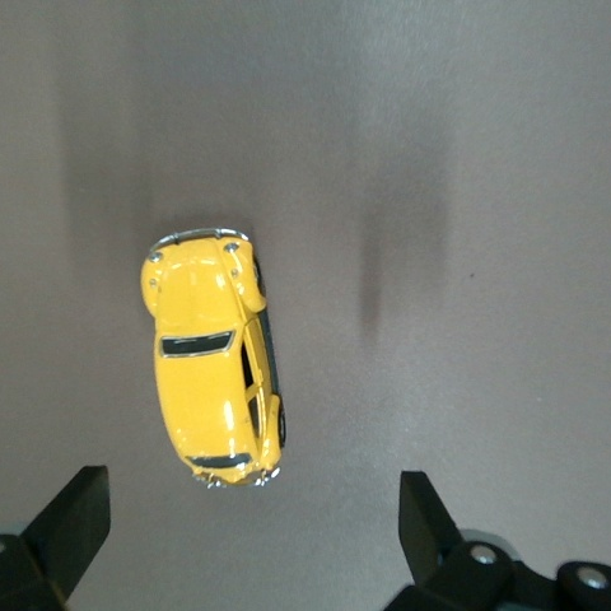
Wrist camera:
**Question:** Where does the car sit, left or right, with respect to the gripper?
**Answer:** Left

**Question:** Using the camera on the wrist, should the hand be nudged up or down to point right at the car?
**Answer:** Up

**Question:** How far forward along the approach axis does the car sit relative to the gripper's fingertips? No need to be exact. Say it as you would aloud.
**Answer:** One inch

